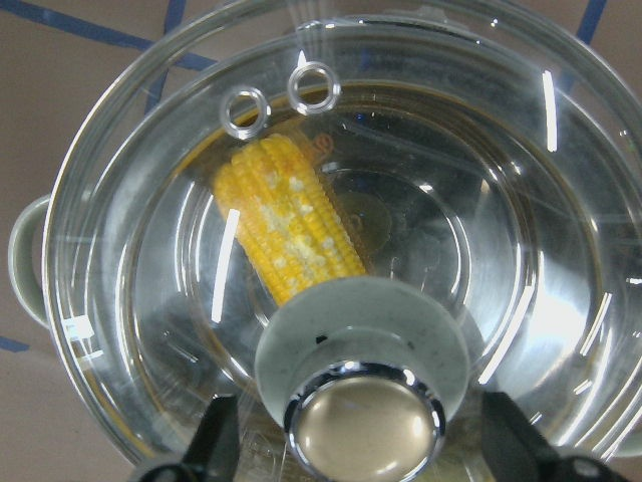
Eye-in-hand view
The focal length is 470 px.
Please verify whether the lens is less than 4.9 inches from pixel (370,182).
no

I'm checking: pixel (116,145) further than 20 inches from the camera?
no

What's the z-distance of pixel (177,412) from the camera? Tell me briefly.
Depth: 8.9 inches.

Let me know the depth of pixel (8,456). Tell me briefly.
That's 14.8 inches.

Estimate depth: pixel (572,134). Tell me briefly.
It's 6.6 inches away.

